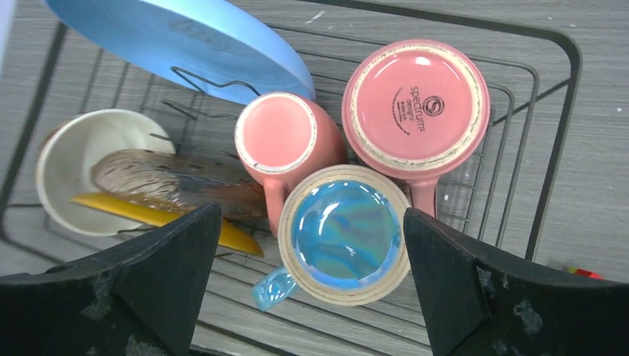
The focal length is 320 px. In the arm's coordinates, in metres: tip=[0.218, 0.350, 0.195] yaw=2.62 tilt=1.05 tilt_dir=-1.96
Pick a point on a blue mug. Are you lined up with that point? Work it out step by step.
Blue mug: at (339, 231)
Going straight down, the gripper lands at: (328, 218)
Gap right in the picture ~ 0.007 m
Gap up in the picture ~ -0.008 m
Picture right, in the arm's axes = (cos(yaw), sin(yaw)) = (cos(2.62), sin(2.62)) = (-0.867, 0.498)
Picture up, in the arm's axes = (-sin(yaw), cos(yaw)) = (-0.498, -0.867)
Move = gap right * picture right + gap up * picture up = 0.007 * (-0.867, 0.498) + (-0.008) * (-0.498, -0.867) = (-0.002, 0.010) m
New position = tip + move = (0.218, 0.350) + (-0.002, 0.010) = (0.216, 0.360) m
Distance to move = sqrt((-0.002)**2 + 0.010**2) = 0.010 m
Lined up (within 0.02 m)? 0.010 < 0.02, so yes
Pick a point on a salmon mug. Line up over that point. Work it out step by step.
Salmon mug: at (415, 98)
Going straight down, the gripper lands at: (328, 218)
Gap right in the picture ~ 0.053 m
Gap up in the picture ~ 0.072 m
Picture right, in the arm's axes = (cos(yaw), sin(yaw)) = (cos(2.62), sin(2.62)) = (-0.867, 0.498)
Picture up, in the arm's axes = (-sin(yaw), cos(yaw)) = (-0.498, -0.867)
Move = gap right * picture right + gap up * picture up = 0.053 * (-0.867, 0.498) + 0.072 * (-0.498, -0.867) = (-0.082, -0.036) m
New position = tip + move = (0.218, 0.350) + (-0.082, -0.036) = (0.136, 0.314) m
Distance to move = sqrt((-0.082)**2 + (-0.036)**2) = 0.090 m
Lined up already (within 0.02 m)? 0.090 >= 0.02, so no
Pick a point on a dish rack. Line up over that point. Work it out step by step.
Dish rack: at (304, 328)
Going straight down, the gripper lands at: (328, 218)
Gap right in the picture ~ -0.050 m
Gap up in the picture ~ -0.106 m
Picture right, in the arm's axes = (cos(yaw), sin(yaw)) = (cos(2.62), sin(2.62)) = (-0.867, 0.498)
Picture up, in the arm's axes = (-sin(yaw), cos(yaw)) = (-0.498, -0.867)
Move = gap right * picture right + gap up * picture up = -0.050 * (-0.867, 0.498) + (-0.106) * (-0.498, -0.867) = (0.096, 0.067) m
New position = tip + move = (0.218, 0.350) + (0.096, 0.067) = (0.314, 0.417) m
Distance to move = sqrt(0.096**2 + 0.067**2) = 0.117 m
Lined up already (within 0.02 m)? 0.117 >= 0.02, so no
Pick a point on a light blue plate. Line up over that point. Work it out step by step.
Light blue plate: at (199, 36)
Going straight down, the gripper lands at: (328, 218)
Gap right in the picture ~ -0.112 m
Gap up in the picture ~ 0.149 m
Picture right, in the arm's axes = (cos(yaw), sin(yaw)) = (cos(2.62), sin(2.62)) = (-0.867, 0.498)
Picture up, in the arm's axes = (-sin(yaw), cos(yaw)) = (-0.498, -0.867)
Move = gap right * picture right + gap up * picture up = -0.112 * (-0.867, 0.498) + 0.149 * (-0.498, -0.867) = (0.023, -0.185) m
New position = tip + move = (0.218, 0.350) + (0.023, -0.185) = (0.241, 0.165) m
Distance to move = sqrt(0.023**2 + (-0.185)**2) = 0.186 m
Lined up already (within 0.02 m)? 0.186 >= 0.02, so no
